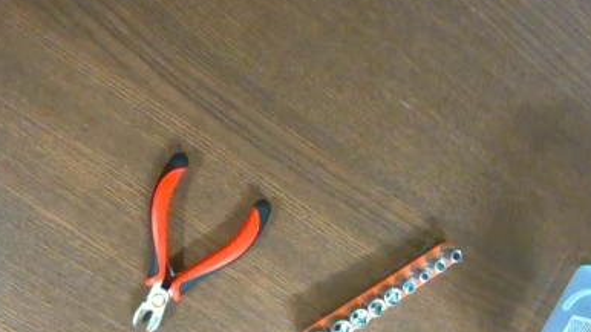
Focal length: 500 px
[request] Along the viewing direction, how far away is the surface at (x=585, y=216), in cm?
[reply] Around 38.5cm
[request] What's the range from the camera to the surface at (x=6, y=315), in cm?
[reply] Around 27.2cm
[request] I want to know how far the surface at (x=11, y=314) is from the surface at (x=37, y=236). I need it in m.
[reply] Around 0.049m
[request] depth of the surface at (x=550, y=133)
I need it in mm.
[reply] Around 381mm
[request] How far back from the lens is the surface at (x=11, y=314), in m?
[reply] Around 0.272m
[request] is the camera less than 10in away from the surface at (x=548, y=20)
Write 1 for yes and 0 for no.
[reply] 0
